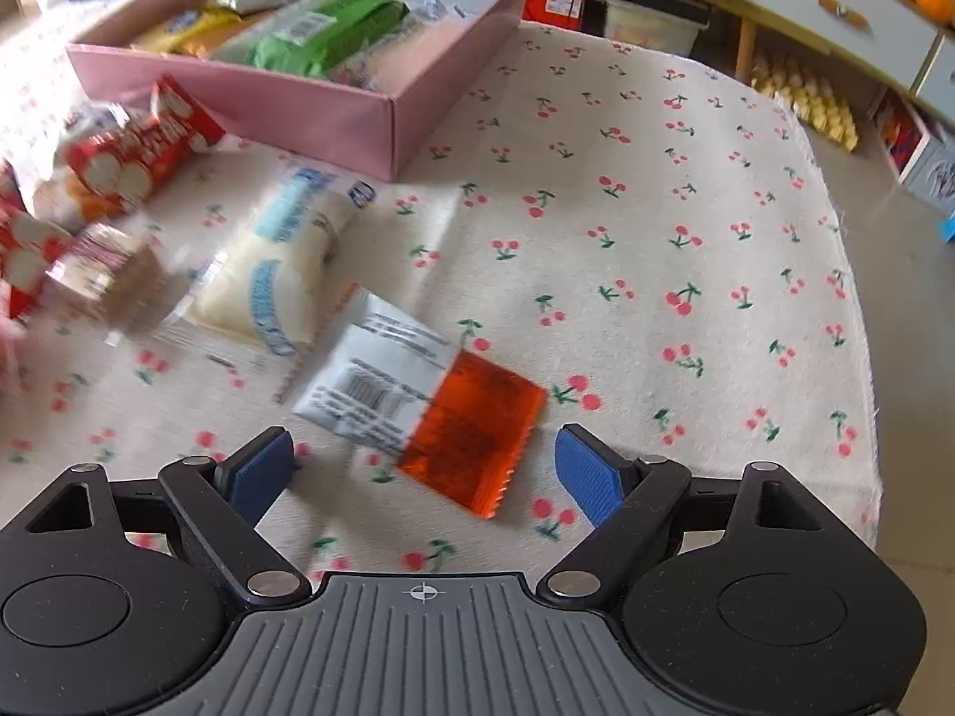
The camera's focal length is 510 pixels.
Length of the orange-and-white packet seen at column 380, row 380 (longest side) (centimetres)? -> approximately 7.4 cm
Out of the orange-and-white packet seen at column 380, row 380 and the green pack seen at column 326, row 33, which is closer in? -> the orange-and-white packet
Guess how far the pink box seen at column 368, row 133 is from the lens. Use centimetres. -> approximately 20.8 cm
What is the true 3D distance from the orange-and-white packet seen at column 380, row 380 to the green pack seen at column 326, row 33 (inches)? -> approximately 6.9 in
